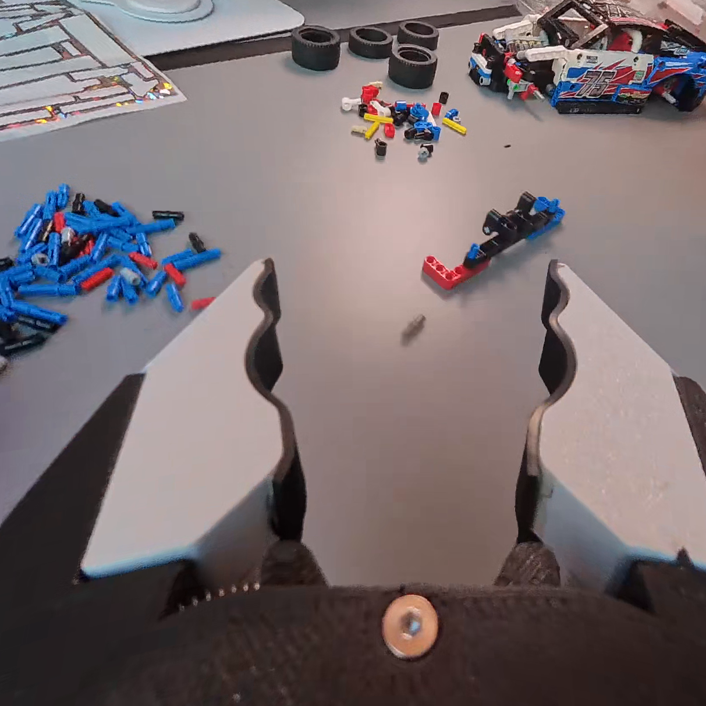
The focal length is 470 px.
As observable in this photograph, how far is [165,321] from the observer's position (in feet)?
0.788

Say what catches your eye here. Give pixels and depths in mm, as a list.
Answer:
- grey table [399,442]: 211 mm

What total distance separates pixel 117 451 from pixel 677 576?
0.082m

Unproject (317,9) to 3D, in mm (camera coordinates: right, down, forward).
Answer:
(-36, -379, 483)

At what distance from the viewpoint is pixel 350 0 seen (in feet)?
1.665

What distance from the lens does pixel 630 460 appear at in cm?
7.0

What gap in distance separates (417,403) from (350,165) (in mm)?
192

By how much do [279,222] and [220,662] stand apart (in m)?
0.260

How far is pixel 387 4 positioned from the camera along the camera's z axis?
51.3cm

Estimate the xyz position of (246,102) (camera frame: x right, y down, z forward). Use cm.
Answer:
(-8.0, -19.9, 36.1)

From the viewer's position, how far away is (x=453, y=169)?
1.093ft

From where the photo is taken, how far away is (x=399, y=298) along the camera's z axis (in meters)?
0.258

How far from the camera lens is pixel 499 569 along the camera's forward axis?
7.23 inches

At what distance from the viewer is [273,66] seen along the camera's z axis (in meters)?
0.398
